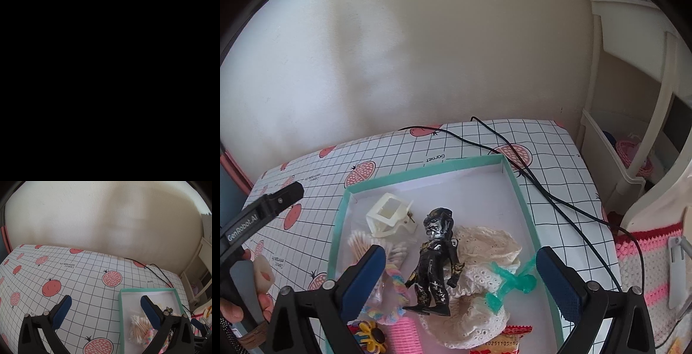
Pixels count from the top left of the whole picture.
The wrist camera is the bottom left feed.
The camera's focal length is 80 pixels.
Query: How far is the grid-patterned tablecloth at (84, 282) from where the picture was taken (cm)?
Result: 23.2
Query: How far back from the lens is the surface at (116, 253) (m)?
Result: 0.385
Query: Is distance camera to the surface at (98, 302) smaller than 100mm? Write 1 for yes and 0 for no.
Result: 0
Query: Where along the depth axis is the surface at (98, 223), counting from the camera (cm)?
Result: 30.7
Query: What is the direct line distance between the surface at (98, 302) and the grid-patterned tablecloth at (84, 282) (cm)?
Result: 7.3
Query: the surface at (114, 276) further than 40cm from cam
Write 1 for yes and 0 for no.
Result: 0
